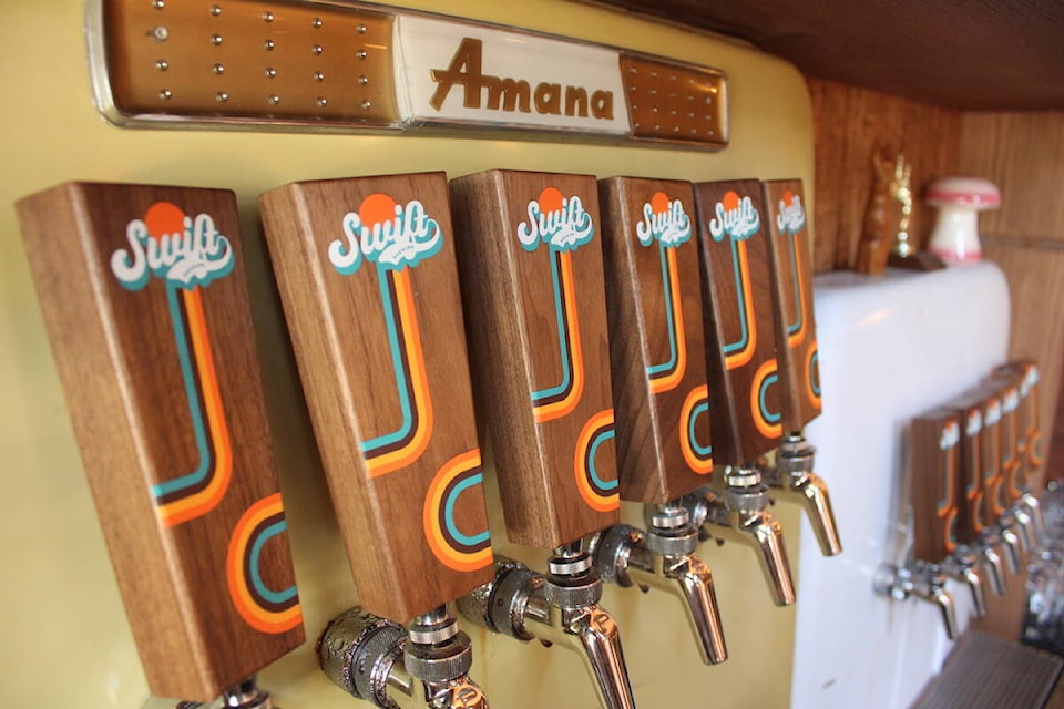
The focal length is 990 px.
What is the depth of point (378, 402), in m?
0.39
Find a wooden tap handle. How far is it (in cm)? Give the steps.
Location: (169, 422)
Opposite edges: (115, 187), (231, 684)
Span in the image = √((231 − 115)² + (684 − 187)²) = 510 px
Actual span ≈ 18.1 cm
Distance = focal length × actual span / span in the image = 990 × 18.1 / 510 = 35.1 cm
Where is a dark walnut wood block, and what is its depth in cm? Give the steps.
Location: (387, 379)
Opposite edges: (347, 180), (430, 608)
Span in the image = √((430 − 347)² + (608 − 180)²) = 436 px
Actual span ≈ 17.4 cm
Distance = focal length × actual span / span in the image = 990 × 17.4 / 436 = 39.5 cm
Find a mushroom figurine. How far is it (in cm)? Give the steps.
Location: (960, 216)
Opposite edges: (951, 263), (967, 177)
Span in the image = √((967 − 951)² + (263 − 177)²) = 87 px
Actual span ≈ 9.1 cm
Distance = focal length × actual span / span in the image = 990 × 9.1 / 87 = 103.6 cm
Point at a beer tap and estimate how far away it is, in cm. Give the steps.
Location: (657, 397)
Opposite edges: (644, 181), (707, 663)
Span in the image = √((707 − 644)² + (663 − 181)²) = 486 px
Actual span ≈ 24.4 cm
Distance = focal length × actual span / span in the image = 990 × 24.4 / 486 = 49.7 cm
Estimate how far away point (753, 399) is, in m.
0.56
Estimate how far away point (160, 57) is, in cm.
37.5
